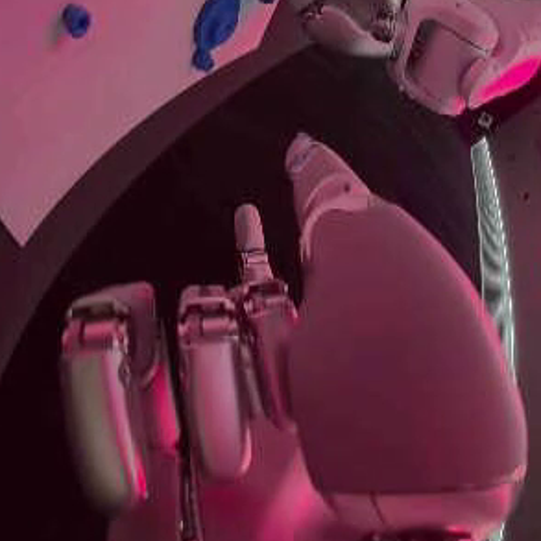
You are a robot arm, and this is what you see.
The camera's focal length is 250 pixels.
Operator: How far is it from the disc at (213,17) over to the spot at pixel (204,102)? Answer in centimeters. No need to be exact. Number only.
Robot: 17
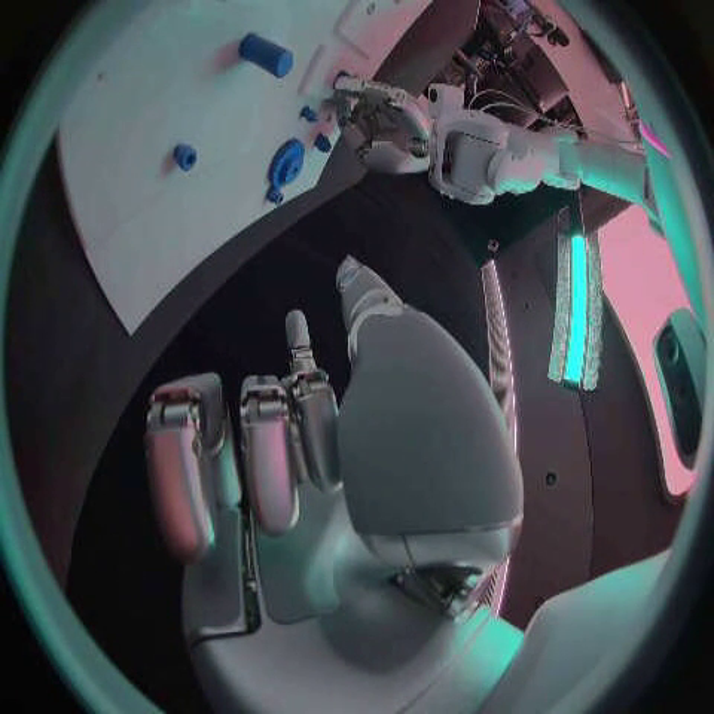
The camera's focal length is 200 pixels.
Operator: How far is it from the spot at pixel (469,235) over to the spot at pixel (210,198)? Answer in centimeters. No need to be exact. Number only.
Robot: 284
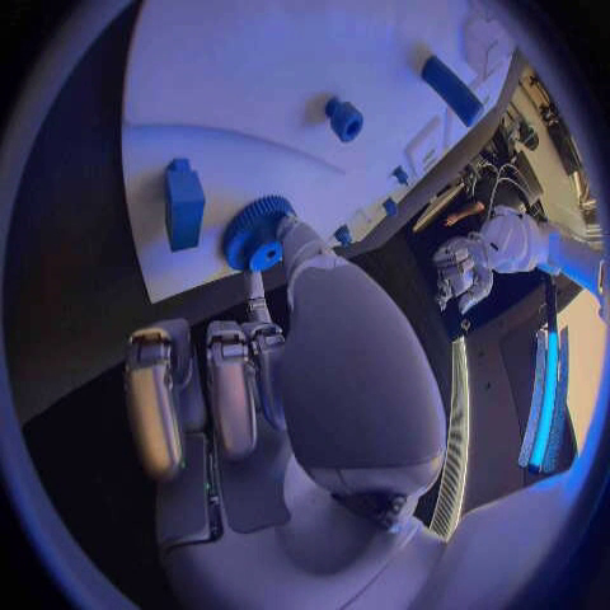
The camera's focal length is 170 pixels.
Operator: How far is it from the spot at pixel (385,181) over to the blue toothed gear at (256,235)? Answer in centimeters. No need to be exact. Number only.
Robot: 18
